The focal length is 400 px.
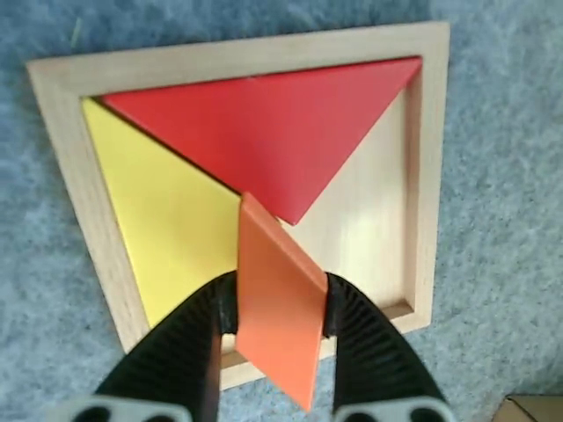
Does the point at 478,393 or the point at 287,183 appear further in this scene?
the point at 478,393

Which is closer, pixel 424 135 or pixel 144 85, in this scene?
pixel 144 85

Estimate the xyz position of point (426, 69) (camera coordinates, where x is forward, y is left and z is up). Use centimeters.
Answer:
(13.3, -4.5, 4.7)

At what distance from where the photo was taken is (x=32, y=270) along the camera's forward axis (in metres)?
0.12

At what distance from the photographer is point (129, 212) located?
118 mm

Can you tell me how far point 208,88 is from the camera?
112mm

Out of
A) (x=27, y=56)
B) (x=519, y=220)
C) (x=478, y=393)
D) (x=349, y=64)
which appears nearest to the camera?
(x=27, y=56)

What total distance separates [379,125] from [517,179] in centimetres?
7.8

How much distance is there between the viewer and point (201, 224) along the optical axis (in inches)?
5.00

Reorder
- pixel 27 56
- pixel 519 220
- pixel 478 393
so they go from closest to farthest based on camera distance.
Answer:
pixel 27 56 → pixel 519 220 → pixel 478 393

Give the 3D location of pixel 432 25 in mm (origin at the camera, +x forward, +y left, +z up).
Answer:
(128, -45, 60)

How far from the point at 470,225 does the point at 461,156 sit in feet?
0.11

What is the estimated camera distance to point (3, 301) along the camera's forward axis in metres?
0.12

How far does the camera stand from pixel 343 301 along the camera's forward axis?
0.11 meters

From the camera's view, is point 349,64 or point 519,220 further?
point 519,220

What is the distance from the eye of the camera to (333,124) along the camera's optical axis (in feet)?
0.42

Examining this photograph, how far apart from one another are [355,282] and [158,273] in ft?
0.26

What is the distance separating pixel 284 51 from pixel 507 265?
14.9 centimetres

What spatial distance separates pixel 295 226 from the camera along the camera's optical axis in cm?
14.4

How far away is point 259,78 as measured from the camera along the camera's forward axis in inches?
4.55

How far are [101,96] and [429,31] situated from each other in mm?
101

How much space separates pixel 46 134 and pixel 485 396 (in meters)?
0.25

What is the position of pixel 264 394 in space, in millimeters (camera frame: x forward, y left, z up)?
(170, 12, -78)
